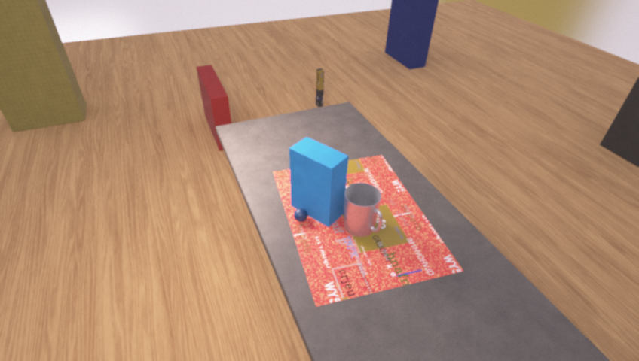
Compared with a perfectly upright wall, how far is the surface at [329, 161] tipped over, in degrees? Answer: around 90°
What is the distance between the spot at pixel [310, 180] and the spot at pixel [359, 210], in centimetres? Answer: around 15 cm
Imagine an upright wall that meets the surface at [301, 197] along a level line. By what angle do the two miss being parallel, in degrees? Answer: around 0°
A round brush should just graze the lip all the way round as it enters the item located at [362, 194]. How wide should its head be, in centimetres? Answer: around 9 cm
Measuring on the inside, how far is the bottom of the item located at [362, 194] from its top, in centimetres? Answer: around 11 cm
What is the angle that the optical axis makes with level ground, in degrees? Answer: around 39°
